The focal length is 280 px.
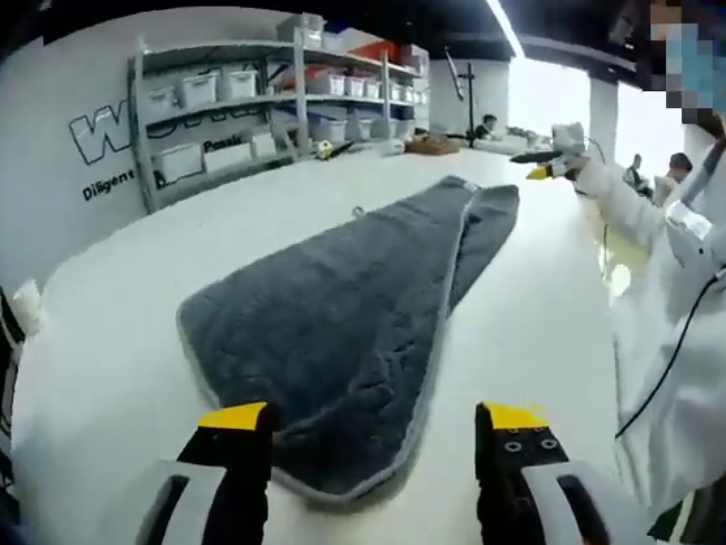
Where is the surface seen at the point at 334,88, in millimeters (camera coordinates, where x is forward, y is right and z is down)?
(2596, -332, -2073)

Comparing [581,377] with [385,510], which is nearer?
[385,510]

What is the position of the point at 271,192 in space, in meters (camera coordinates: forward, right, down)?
(0.741, -0.261, -0.231)

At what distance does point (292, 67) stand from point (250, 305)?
3.407 meters

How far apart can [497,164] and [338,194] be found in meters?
0.958

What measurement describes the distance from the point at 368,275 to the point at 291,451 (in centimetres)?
21.0

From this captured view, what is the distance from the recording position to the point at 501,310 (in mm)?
261

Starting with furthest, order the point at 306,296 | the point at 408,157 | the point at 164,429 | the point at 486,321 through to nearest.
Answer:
the point at 408,157 > the point at 306,296 > the point at 486,321 > the point at 164,429

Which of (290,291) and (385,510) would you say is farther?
(290,291)

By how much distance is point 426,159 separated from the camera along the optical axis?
1.189 metres

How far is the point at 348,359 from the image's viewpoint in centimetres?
20.9

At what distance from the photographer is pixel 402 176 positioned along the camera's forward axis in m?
0.825

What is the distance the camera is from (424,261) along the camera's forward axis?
33.7 centimetres

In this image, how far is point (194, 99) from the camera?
57.36 inches

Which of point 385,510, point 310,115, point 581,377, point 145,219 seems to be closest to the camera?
point 385,510

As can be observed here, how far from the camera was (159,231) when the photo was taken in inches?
22.22

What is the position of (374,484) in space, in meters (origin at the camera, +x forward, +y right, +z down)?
(0.125, 0.006, 0.122)

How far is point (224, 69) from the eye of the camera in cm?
198.0

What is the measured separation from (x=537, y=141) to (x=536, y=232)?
11.364 feet

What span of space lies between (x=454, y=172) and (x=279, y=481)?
982 mm

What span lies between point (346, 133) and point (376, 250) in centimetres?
338.3

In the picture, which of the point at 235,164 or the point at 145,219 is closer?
the point at 145,219

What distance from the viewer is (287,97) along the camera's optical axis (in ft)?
6.810
